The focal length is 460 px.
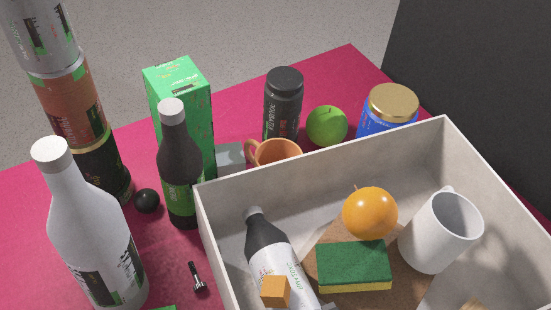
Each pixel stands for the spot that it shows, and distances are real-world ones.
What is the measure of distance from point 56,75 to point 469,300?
0.588m

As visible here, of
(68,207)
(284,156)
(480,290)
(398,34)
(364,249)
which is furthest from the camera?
(398,34)

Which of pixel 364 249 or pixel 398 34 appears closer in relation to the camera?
pixel 364 249

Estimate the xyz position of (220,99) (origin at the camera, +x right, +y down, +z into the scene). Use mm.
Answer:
(-104, -105, 878)

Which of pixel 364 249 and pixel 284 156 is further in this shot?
pixel 284 156

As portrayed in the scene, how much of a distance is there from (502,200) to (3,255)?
70.4cm

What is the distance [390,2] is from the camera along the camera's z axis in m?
2.451

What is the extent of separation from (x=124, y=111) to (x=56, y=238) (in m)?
1.455

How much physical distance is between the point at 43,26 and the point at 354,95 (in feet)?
1.927

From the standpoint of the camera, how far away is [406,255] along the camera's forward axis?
0.608 meters

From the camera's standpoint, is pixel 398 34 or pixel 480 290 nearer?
pixel 480 290

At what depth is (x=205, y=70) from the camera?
6.640ft

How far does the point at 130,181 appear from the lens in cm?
71.4

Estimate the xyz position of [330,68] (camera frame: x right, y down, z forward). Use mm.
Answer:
(113, -179, 954)

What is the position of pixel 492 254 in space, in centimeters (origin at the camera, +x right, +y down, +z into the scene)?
(32.3, 14.8, 68.8)

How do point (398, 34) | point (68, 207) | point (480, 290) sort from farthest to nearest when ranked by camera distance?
point (398, 34), point (480, 290), point (68, 207)

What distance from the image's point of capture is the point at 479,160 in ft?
2.171

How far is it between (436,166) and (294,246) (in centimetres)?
27.5

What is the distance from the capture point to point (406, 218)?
0.726m

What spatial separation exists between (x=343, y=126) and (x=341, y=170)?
9.7 centimetres

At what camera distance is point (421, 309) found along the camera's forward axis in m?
0.633

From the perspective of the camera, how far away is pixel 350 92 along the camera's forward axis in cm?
91.0

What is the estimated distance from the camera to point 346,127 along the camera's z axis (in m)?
0.783
